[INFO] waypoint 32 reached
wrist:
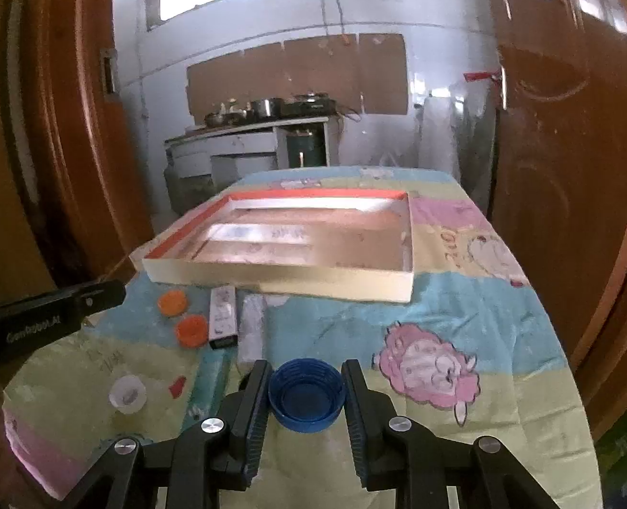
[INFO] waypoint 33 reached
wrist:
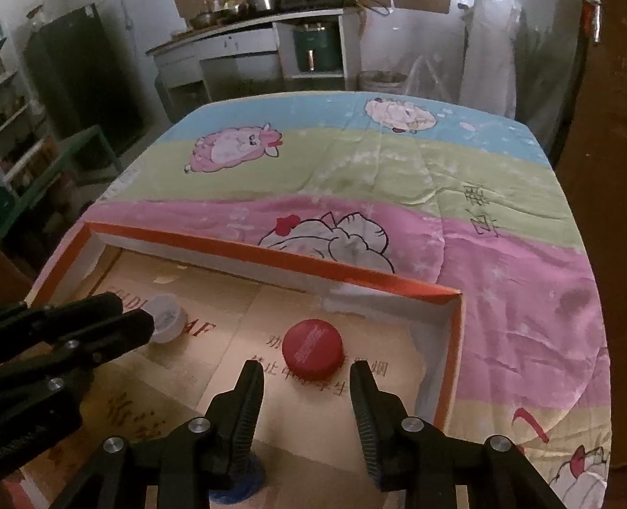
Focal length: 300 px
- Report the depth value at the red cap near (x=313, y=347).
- 13 centimeters.
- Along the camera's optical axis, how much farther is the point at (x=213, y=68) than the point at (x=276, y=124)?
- 113 centimeters.
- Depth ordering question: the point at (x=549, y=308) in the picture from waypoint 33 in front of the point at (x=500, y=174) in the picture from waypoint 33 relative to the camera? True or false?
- True.
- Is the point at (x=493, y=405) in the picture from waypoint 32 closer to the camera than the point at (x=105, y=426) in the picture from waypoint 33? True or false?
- False.
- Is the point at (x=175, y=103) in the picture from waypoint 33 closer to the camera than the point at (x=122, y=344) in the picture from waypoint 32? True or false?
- False.
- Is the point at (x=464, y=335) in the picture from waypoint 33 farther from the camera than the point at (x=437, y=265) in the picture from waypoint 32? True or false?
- False.
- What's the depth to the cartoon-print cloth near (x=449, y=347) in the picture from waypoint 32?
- 20 centimeters.
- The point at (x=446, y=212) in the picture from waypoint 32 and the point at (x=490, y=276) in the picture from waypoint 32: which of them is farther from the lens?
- The point at (x=446, y=212) in the picture from waypoint 32.
